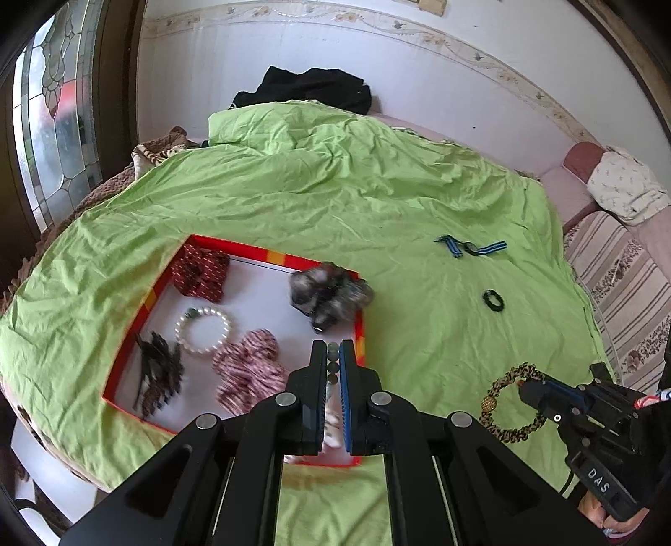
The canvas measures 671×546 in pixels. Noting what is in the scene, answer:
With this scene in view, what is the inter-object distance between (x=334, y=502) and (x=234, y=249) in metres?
0.344

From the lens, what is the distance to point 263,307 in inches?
12.59

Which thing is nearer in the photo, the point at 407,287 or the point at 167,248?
the point at 167,248

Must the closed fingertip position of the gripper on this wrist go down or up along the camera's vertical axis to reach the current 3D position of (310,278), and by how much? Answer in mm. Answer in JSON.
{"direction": "up", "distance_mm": 37}

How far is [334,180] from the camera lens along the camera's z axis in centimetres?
59.7

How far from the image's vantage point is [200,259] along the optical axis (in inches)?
12.09

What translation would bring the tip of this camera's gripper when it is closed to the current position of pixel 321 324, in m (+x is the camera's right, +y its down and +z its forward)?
(-0.013, 0.014, 0.159)

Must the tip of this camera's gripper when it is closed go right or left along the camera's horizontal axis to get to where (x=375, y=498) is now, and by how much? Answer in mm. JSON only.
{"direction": "right", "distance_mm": 41}

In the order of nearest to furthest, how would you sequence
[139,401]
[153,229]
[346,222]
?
[139,401] < [153,229] < [346,222]

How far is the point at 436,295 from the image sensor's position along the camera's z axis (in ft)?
1.384

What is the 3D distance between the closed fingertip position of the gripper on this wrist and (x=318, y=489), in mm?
162

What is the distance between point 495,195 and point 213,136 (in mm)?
812

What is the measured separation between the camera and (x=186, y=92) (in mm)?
696

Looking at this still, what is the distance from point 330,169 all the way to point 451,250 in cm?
34.0

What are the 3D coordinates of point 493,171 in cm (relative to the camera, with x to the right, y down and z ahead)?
(47.9, -32.7, 61.2)

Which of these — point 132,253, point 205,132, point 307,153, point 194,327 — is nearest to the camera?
point 194,327

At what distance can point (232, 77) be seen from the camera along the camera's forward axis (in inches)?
26.59

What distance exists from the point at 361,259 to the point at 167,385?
352 millimetres

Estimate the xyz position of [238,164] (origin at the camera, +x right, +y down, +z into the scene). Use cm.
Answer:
(-21.1, -25.6, 50.3)

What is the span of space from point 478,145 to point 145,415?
114.7 centimetres

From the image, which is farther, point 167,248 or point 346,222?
point 346,222

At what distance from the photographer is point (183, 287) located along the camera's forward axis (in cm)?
27.7

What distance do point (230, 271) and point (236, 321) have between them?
0.085 metres

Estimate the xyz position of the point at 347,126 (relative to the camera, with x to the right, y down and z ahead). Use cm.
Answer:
(3.7, -39.9, 58.3)

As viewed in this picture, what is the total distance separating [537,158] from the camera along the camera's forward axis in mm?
739

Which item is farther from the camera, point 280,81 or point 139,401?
point 280,81

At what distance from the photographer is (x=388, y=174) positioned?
59.0 centimetres
